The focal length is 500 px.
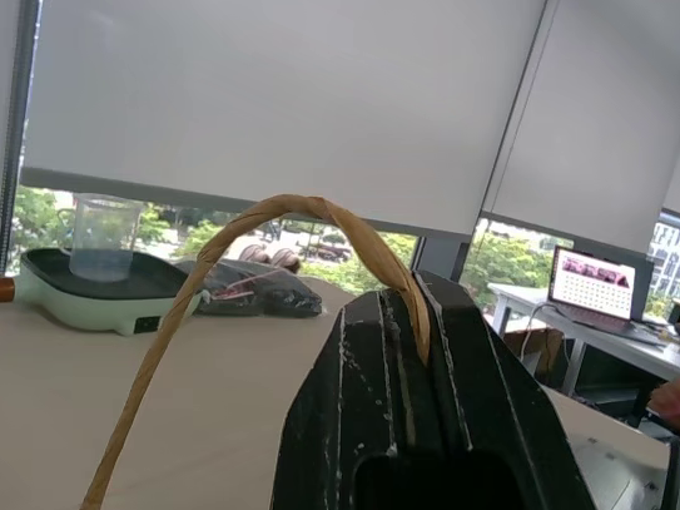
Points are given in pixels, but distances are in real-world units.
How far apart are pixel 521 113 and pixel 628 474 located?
4.582 feet

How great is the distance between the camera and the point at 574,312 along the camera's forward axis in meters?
1.405

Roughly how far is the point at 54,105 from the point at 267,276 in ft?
1.308

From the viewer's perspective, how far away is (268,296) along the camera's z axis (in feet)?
2.218

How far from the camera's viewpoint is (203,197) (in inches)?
35.98

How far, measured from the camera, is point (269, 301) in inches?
26.70

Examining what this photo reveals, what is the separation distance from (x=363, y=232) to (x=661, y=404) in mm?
1056

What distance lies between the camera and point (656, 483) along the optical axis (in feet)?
0.857

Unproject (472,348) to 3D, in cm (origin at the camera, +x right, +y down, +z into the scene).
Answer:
(1.8, 1.3, 6.6)

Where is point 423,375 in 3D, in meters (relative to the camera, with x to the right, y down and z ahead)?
(0.011, 0.016, 0.066)

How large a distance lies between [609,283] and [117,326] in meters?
1.410

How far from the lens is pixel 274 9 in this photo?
0.904 metres

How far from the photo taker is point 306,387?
0.067 m

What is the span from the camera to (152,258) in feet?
2.149

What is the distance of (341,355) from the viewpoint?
0.067 metres

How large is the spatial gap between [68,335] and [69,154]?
375mm

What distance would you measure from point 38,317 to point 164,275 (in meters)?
0.152

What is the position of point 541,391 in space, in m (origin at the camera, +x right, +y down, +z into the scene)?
(0.026, 0.018, 0.063)
